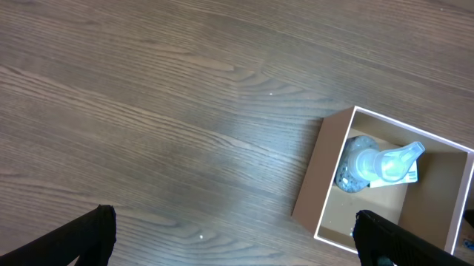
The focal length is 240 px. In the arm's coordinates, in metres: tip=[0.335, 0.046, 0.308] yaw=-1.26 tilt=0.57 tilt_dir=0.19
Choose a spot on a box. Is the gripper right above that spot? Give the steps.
Box: at (422, 205)
Spot straight below the gripper: (221, 173)
Error right in the picture ≈ 0.322 m
Error up in the picture ≈ -0.049 m
Picture right, in the arm's axes = (cos(yaw), sin(yaw)) = (cos(-1.26), sin(-1.26)) = (0.306, -0.952)
Picture up, in the arm's axes = (-sin(yaw), cos(yaw)) = (0.952, 0.306)
Move = error right · picture right + error up · picture up = 0.322 · (0.306, -0.952) + (-0.049) · (0.952, 0.306) = (0.052, -0.322) m
Target = tip + move = (0.335, 0.046) + (0.052, -0.322) = (0.387, -0.276) m
Length of the move = √(0.052² + (-0.322)²) = 0.326 m
Lined up (within 0.02 m)? 0.326 ≥ 0.02, so no
